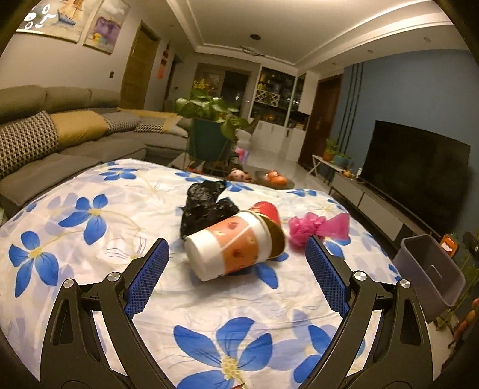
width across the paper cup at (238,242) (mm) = 56
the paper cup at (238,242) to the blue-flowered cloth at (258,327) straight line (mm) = 92
